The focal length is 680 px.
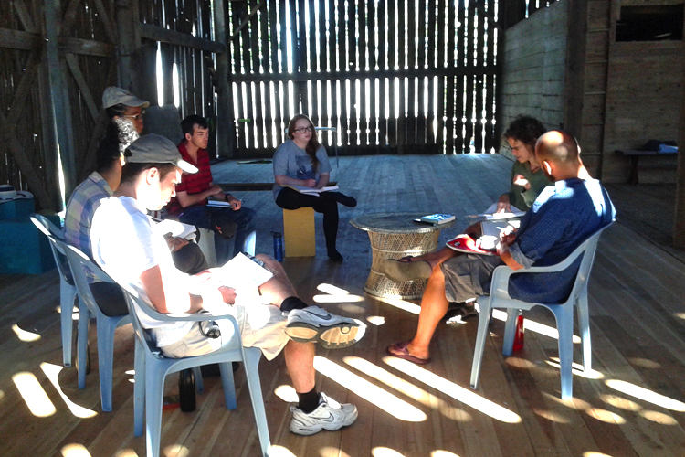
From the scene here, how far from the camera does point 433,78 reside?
1425 centimetres

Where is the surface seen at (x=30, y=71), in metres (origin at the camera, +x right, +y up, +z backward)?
(-2.87, 1.44, -6.22)

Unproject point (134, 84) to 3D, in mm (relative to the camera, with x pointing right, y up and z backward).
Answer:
(-2433, 1684, -7918)

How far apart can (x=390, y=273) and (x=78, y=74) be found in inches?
191

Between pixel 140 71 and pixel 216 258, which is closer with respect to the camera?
pixel 216 258

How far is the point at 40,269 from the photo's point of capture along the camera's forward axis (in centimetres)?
521

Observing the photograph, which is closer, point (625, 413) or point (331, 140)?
point (625, 413)

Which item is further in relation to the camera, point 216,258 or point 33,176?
point 33,176

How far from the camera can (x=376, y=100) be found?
14477 millimetres

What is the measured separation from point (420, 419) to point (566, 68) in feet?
24.6

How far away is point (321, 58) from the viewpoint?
47.3ft

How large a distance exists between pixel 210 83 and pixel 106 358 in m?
11.4

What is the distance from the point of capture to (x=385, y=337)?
370cm

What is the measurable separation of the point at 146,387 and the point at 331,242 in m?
3.27

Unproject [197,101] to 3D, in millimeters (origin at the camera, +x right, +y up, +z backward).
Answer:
(-2664, 2328, -12445)

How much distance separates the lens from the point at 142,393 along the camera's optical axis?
8.52 feet

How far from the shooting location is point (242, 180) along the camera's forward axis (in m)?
10.4

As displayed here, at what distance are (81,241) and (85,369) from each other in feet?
2.04

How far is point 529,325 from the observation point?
151 inches

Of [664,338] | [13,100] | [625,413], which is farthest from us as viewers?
[13,100]

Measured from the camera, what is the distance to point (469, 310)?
13.0 ft

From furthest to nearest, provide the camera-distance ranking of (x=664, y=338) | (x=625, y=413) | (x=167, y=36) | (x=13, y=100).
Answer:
(x=167, y=36), (x=13, y=100), (x=664, y=338), (x=625, y=413)

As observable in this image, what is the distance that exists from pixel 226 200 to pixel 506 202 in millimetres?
1942
